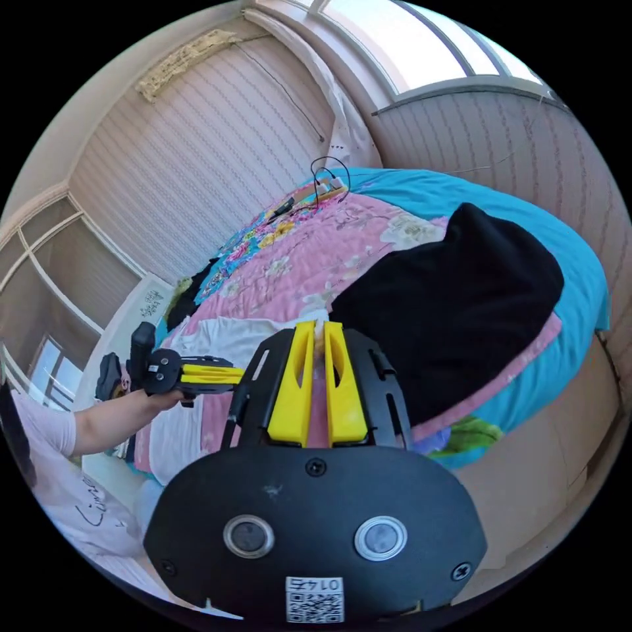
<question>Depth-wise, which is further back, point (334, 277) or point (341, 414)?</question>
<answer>point (334, 277)</answer>
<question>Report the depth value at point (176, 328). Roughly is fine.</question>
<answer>around 93 centimeters</answer>
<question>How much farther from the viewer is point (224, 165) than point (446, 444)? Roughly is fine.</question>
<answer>around 98 centimeters</answer>
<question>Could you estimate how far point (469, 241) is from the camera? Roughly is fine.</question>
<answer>around 15 centimeters</answer>
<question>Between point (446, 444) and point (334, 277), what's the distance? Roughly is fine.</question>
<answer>around 33 centimeters</answer>
